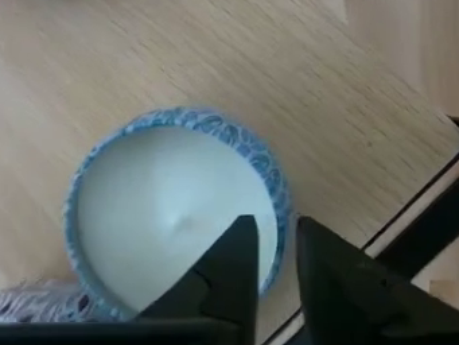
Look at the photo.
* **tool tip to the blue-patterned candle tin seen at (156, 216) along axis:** 0.6 centimetres
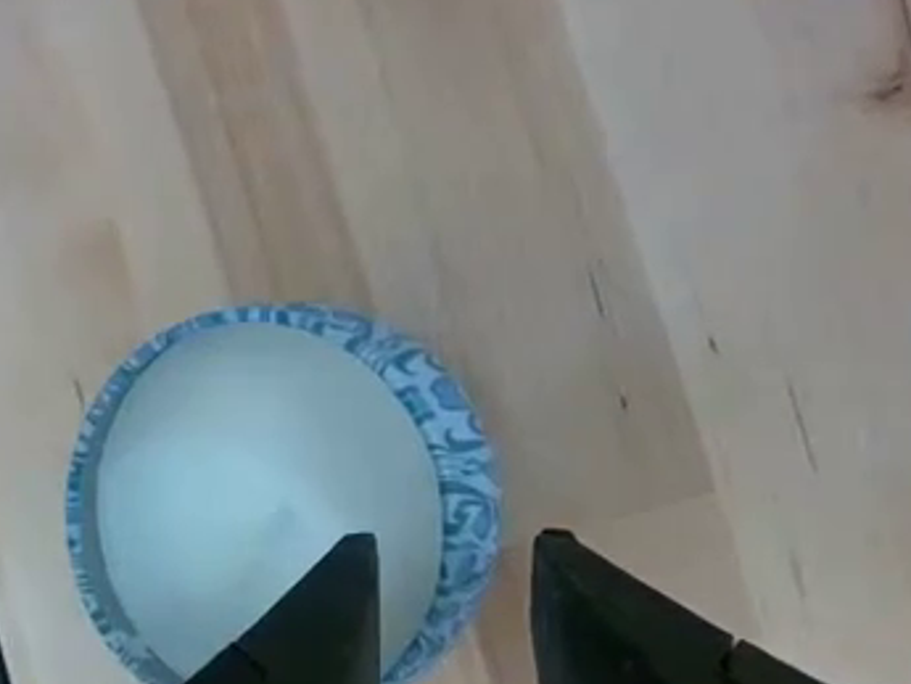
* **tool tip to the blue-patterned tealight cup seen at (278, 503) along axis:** 1.5 centimetres
